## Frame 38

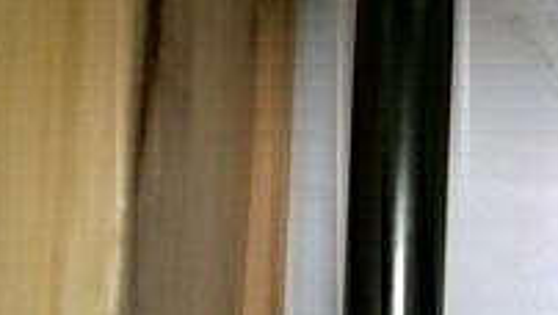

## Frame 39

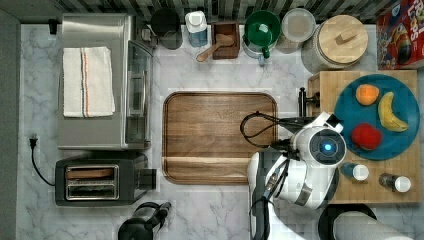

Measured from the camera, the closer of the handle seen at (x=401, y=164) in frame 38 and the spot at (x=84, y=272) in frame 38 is the spot at (x=84, y=272) in frame 38.
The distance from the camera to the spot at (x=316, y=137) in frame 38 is 26.2 cm.
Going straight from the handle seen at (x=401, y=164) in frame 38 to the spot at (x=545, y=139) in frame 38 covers 9.7 cm.
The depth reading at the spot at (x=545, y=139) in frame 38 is 25.1 cm.
